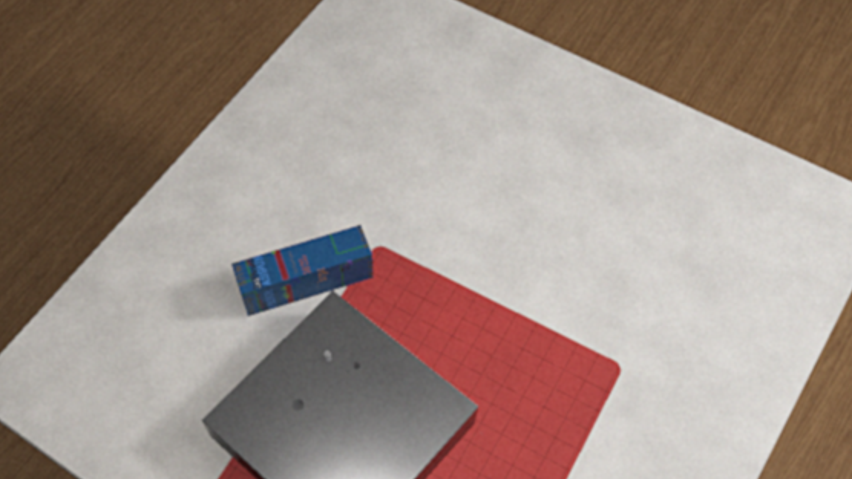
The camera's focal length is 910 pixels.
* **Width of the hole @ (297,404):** 1.3 centimetres
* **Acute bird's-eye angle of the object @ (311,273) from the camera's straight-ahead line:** 67°
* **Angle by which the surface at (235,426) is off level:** 0°
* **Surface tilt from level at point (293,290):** 90°
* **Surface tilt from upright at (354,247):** 90°
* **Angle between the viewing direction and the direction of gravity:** 31°
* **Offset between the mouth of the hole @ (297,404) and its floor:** 1.1 centimetres
